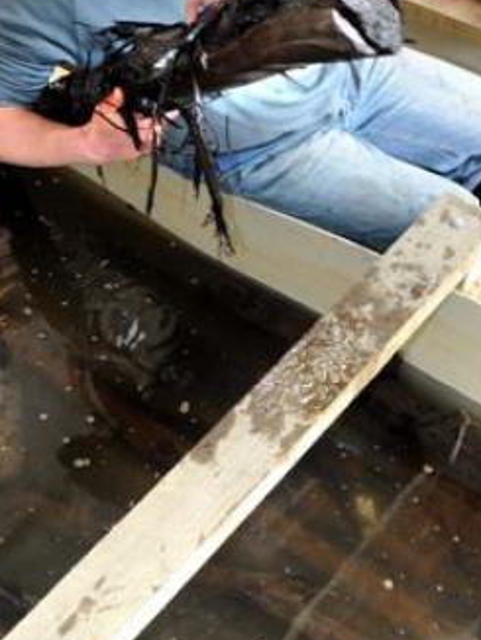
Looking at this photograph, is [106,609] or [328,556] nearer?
[106,609]

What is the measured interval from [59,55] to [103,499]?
0.69 metres

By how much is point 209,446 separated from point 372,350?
0.87 ft

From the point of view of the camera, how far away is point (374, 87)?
76.9 inches

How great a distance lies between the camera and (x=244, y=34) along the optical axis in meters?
1.32

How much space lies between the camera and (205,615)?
1624mm

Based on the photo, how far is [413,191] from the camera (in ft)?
6.06

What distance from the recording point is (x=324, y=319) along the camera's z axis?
1.55m

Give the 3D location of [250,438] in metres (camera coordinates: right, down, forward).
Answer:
(0.01, 0.15, 1.42)

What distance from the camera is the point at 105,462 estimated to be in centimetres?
178

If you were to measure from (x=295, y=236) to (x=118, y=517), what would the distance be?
20.4 inches

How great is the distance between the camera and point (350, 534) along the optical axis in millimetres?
1682

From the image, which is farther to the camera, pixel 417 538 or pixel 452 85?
pixel 452 85

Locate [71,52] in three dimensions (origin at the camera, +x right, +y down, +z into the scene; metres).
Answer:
(-0.26, -0.41, 1.69)

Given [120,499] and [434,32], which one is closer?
[120,499]

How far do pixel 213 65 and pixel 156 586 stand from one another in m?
0.63

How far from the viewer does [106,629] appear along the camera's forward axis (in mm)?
1247

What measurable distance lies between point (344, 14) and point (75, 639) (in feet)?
2.48

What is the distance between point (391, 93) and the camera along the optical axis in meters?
1.97

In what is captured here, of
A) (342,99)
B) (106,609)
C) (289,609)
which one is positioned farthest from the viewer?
(342,99)

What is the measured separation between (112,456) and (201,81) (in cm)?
66

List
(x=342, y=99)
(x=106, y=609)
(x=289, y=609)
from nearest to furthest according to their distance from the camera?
(x=106, y=609) → (x=289, y=609) → (x=342, y=99)

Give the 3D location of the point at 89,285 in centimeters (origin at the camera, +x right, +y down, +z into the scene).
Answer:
(-28, -6, 202)
